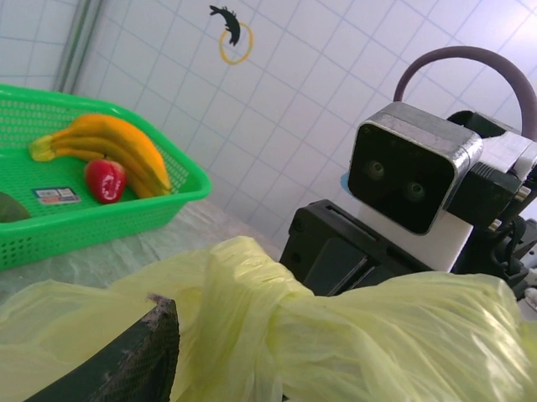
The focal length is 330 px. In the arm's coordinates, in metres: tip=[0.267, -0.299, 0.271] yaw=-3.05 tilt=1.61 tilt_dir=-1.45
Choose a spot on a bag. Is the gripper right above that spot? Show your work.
Bag: at (245, 360)
Going straight down, the gripper lands at: (272, 315)
Error right in the image ~ -0.001 m
Error up in the image ~ -0.006 m
Image right, in the arm's axes = (cos(yaw), sin(yaw)) = (cos(-3.05), sin(-3.05)) = (-0.996, -0.091)
Image up, in the arm's axes = (-sin(yaw), cos(yaw)) = (0.091, -0.996)
Move = error right * image right + error up * image up = -0.001 * (-0.996, -0.091) + (-0.006) * (0.091, -0.996) = (0.000, 0.006) m
Goal = tip + move = (0.267, -0.299) + (0.000, 0.006) = (0.267, -0.293) m
Distance to move = sqrt(0.000**2 + 0.006**2) = 0.006 m
Lined up (within 0.02 m)? 0.006 < 0.02, so yes
